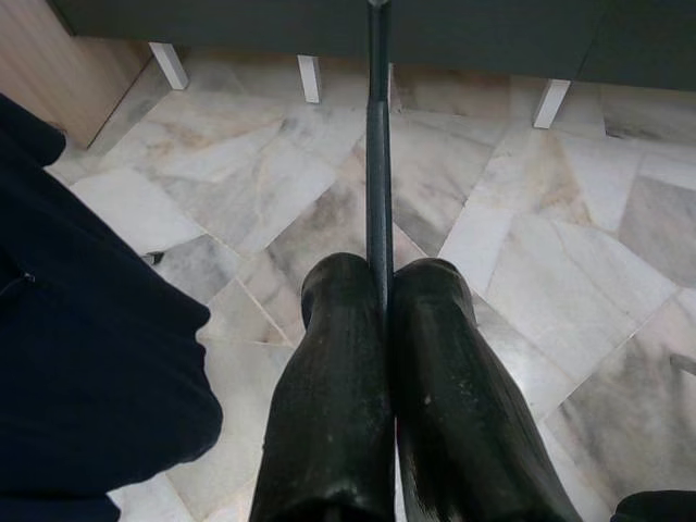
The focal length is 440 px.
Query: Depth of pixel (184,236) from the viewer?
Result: Approximately 37.6 inches.
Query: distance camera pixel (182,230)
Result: Approximately 37.9 inches.
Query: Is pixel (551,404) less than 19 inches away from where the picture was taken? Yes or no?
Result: No.
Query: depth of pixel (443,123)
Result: Approximately 41.2 inches.
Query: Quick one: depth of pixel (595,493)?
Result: Approximately 27.2 inches.
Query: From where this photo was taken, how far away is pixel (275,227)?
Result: Approximately 37.4 inches.
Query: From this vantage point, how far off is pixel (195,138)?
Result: Approximately 42.4 inches.
